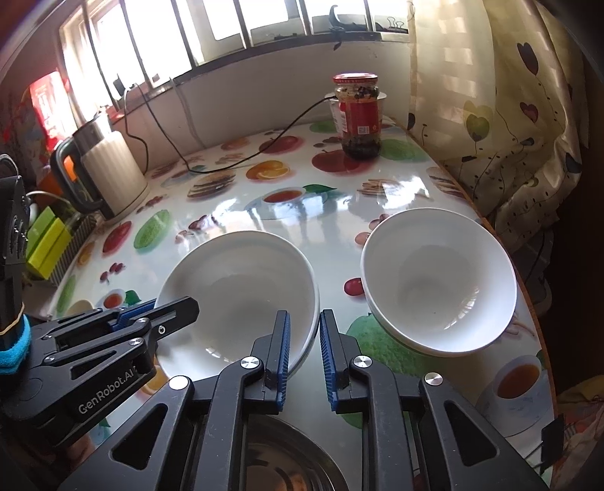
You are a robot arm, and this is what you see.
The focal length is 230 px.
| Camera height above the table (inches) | 7 |
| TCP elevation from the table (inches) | 2 |
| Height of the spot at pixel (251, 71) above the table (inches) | 6 |
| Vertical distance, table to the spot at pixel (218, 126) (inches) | 2 |
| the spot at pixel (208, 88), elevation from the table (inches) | 6 |
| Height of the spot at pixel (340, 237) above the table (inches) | 0 |
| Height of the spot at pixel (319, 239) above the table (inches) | 0 |
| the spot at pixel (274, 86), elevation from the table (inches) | 4 |
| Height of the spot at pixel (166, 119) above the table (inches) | 5 |
